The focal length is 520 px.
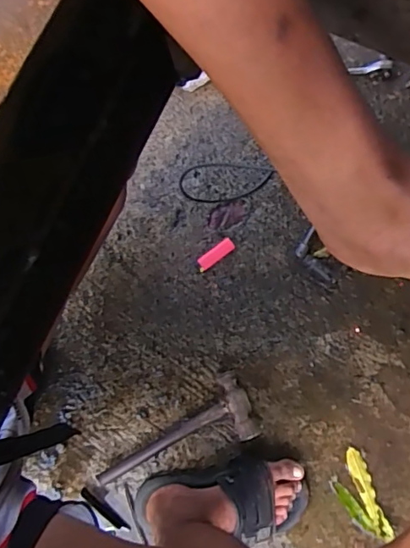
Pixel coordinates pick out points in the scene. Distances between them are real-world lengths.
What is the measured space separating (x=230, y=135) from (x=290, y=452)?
1.783ft

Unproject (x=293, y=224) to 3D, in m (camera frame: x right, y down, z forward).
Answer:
(0.153, -0.086, 0.885)

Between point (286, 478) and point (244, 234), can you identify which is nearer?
point (286, 478)

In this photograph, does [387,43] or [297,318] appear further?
[297,318]

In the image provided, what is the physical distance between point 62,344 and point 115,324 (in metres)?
0.09

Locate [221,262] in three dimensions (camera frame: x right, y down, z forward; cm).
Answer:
(2.8, -2.0, 88.1)

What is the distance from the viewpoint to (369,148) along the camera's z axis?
0.18m

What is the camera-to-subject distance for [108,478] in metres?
0.82

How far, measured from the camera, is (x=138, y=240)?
0.89 meters

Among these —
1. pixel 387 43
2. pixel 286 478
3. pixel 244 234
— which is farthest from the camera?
pixel 244 234

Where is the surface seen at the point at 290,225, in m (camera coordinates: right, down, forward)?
(0.147, -0.083, 0.885)

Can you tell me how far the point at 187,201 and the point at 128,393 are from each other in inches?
13.30

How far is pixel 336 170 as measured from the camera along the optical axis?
0.607ft

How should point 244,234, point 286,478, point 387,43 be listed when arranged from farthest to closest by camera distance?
point 244,234, point 286,478, point 387,43

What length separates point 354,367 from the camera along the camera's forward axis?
0.85 m

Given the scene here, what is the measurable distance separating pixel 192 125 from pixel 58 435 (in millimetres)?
561

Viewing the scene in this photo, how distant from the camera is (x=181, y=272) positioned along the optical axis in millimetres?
879

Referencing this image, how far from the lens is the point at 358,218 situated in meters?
0.19

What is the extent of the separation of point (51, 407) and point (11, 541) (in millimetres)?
400

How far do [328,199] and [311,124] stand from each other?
0.097 ft

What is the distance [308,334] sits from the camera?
0.86m

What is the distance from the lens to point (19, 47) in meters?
0.19

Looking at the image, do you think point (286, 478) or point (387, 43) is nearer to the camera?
point (387, 43)
